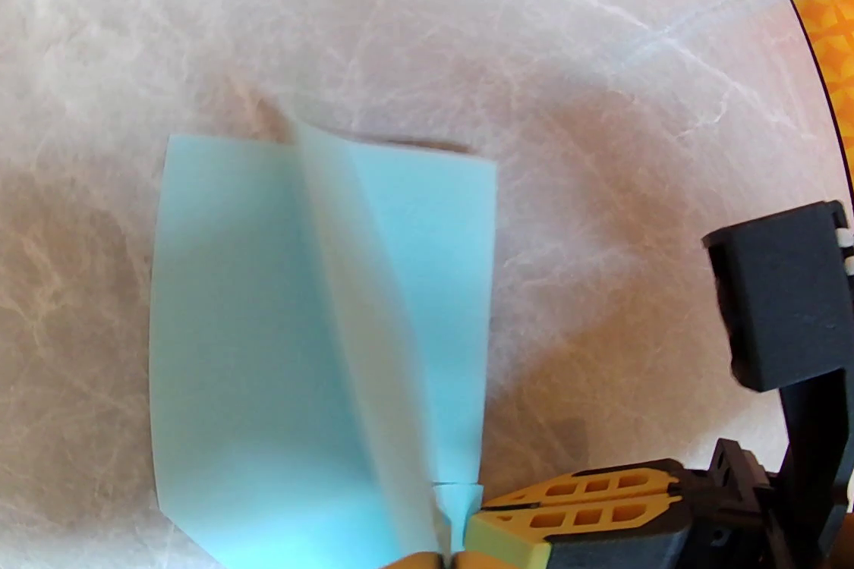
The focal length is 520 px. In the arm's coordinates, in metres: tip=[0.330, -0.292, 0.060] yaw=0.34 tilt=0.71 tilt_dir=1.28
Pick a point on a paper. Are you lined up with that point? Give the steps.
Paper: at (319, 322)
Where the gripper would land if lowered vertically: (322, 484)
Gap right in the image ≈ 0.001 m
Gap up in the image ≈ 0.046 m
Image right, in the arm's axes = (cos(yaw), sin(yaw)) = (cos(0.34), sin(0.34)) = (0.943, 0.333)
Image up, in the arm's axes = (-sin(yaw), cos(yaw)) = (-0.333, 0.943)
Move = gap right × image right + gap up × image up = 0.001 × (0.943, 0.333) + 0.046 × (-0.333, 0.943) = (-0.014, 0.044) m
Goal = tip + move = (0.330, -0.292) + (-0.014, 0.044) = (0.316, -0.248) m
Length of the move = √((-0.014)² + 0.044²) = 0.046 m
Lined up (within 0.02 m)? 0.046 ≥ 0.02, so no
